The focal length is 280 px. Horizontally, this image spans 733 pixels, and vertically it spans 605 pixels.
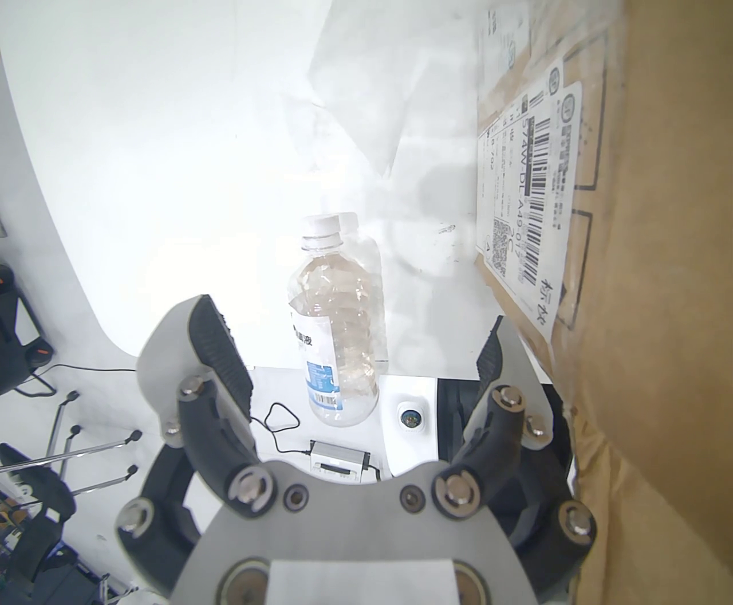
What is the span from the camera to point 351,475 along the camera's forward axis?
1.193 meters

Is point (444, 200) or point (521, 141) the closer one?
point (521, 141)

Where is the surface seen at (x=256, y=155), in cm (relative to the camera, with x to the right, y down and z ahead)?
(-8.4, -12.4, 22.3)

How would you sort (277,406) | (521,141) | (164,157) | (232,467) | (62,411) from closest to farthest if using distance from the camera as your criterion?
(232,467) < (521,141) < (164,157) < (277,406) < (62,411)

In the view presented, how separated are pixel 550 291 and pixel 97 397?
2.094 meters

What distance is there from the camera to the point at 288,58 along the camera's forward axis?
0.190 m

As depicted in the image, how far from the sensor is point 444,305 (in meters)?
0.245

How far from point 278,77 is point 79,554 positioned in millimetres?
5029

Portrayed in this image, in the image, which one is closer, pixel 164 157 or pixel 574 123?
pixel 574 123

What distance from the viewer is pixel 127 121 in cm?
23.1

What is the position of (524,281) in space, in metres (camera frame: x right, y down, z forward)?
(0.068, -0.010, 0.110)

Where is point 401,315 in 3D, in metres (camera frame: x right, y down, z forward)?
(0.042, 0.010, 0.258)

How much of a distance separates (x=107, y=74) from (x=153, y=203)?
0.115 meters

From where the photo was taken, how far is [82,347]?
1.298 m

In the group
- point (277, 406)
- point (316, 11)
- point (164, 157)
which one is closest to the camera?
point (316, 11)

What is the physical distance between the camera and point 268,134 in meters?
0.215

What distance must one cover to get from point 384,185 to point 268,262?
0.128 metres

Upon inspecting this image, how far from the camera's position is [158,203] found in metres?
0.258

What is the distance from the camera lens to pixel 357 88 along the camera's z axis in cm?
19.0

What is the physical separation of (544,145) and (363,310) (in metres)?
0.173

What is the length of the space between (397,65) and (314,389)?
0.819 ft

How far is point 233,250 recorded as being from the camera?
26.4 centimetres

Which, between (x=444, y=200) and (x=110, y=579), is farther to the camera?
(x=110, y=579)
